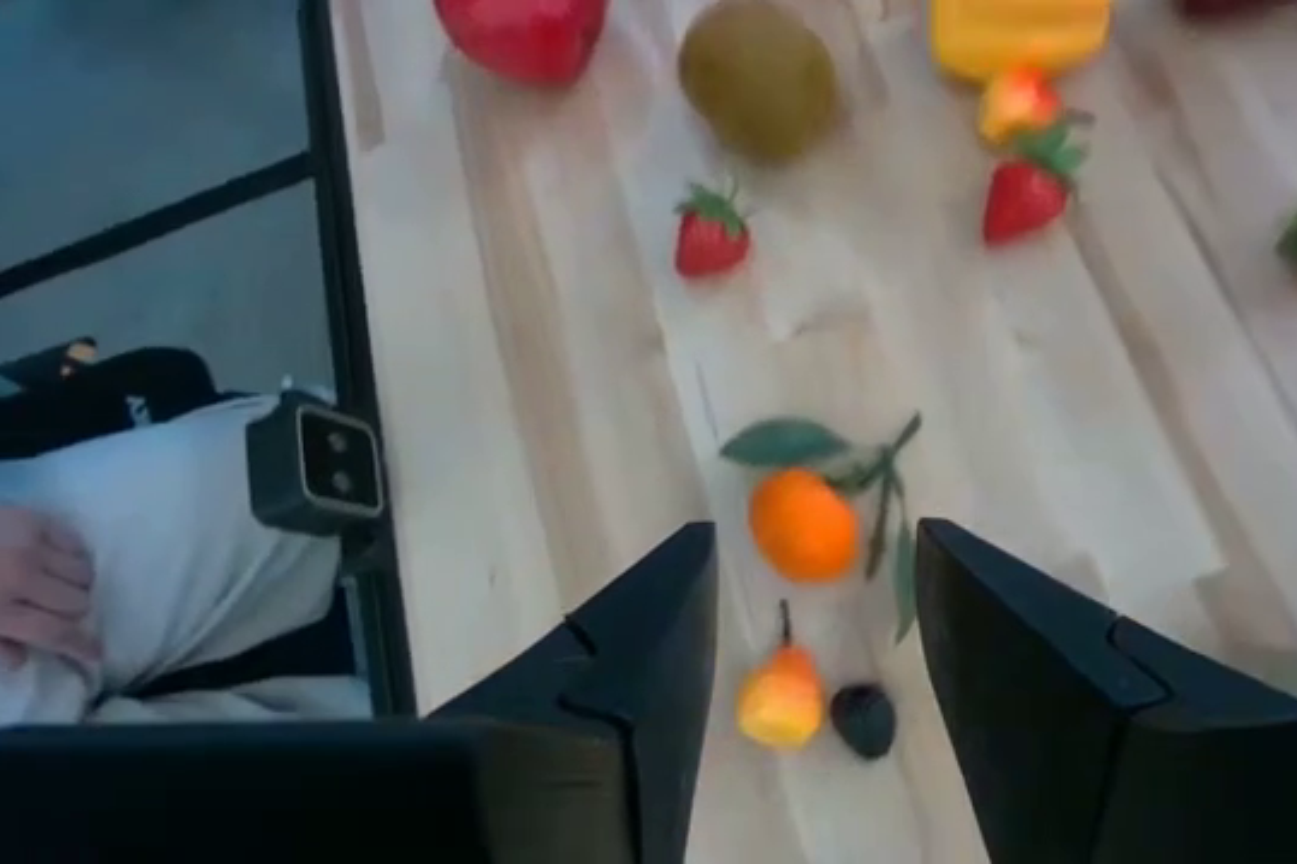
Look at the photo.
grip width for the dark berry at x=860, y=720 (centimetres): 2.3
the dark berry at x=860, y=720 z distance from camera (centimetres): 27.2
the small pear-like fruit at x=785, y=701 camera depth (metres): 0.271
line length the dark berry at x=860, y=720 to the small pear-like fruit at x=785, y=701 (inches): 1.1
